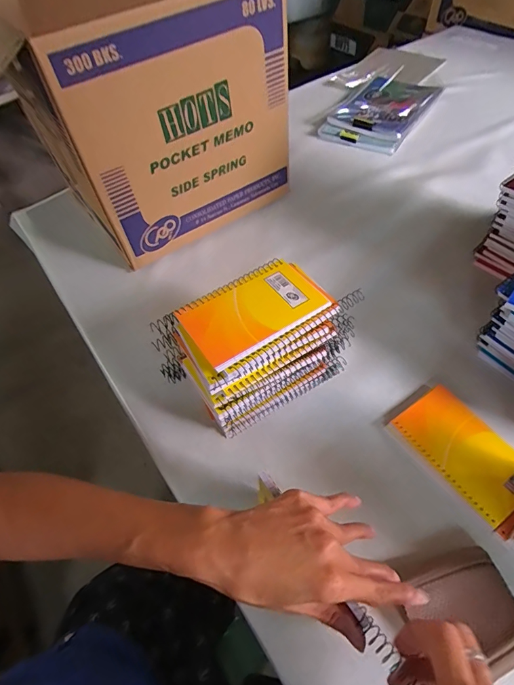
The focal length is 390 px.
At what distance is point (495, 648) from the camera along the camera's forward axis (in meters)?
0.306

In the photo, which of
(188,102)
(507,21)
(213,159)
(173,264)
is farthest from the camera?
(507,21)

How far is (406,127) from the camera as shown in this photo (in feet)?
2.534

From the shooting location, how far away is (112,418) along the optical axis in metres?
1.432

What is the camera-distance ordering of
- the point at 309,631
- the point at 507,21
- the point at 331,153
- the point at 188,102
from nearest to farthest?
the point at 309,631, the point at 188,102, the point at 331,153, the point at 507,21

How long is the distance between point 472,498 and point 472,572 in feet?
0.231

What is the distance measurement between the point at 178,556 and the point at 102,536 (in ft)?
0.245

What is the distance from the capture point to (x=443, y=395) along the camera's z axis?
1.446ft

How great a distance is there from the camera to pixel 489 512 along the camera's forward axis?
37.2cm

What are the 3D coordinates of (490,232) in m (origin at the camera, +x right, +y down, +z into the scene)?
(0.320, -0.151, 0.537)

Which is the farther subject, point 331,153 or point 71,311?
point 331,153

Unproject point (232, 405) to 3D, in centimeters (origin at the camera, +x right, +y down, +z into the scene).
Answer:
(-2.5, 6.2, 39.0)

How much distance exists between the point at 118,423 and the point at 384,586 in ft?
4.270

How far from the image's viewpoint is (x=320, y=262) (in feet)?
1.938

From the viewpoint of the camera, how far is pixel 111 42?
39.5 centimetres

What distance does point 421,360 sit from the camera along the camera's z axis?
18.79 inches

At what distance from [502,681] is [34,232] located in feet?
2.913

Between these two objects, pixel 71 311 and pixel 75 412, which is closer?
pixel 71 311

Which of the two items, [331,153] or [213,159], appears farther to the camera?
[331,153]

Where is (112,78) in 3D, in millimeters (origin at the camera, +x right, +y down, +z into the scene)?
(-152, -279, 415)

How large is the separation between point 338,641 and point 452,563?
4.67 inches

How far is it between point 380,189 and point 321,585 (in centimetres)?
62.8

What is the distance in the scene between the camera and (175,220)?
0.581 meters
